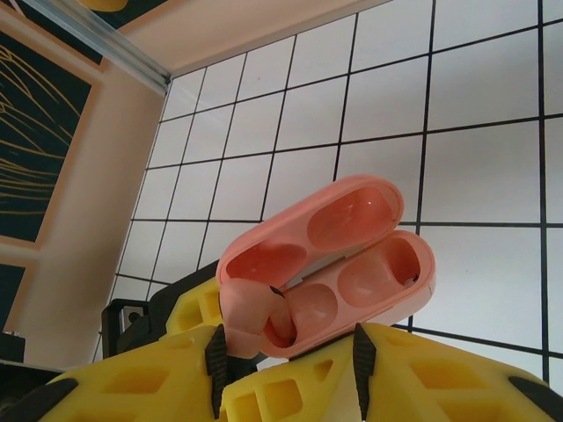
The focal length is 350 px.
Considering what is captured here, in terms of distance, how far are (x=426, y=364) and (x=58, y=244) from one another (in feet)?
2.24

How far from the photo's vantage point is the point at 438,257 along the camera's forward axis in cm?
32.2

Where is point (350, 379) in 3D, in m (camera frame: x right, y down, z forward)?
(0.022, 0.053, 0.111)

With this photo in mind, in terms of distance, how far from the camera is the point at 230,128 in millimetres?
551

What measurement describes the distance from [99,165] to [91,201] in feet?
0.24

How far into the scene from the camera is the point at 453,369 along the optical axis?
6.8 cm

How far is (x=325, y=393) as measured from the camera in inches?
4.28

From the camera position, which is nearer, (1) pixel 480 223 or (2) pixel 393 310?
(2) pixel 393 310

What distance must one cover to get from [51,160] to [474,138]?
2.119ft

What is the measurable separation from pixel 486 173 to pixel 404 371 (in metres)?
0.31

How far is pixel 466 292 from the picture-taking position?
0.30 metres

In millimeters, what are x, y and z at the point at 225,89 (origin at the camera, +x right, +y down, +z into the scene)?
(-95, -214, 591)

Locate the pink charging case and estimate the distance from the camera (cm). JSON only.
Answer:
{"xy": [374, 264], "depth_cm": 12.1}

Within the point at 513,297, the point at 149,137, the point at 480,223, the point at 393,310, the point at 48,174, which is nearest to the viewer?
the point at 393,310

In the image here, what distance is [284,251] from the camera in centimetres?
11.8

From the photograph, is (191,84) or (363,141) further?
(191,84)

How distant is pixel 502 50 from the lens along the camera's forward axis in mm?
345

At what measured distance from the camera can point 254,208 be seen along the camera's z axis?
0.47 metres
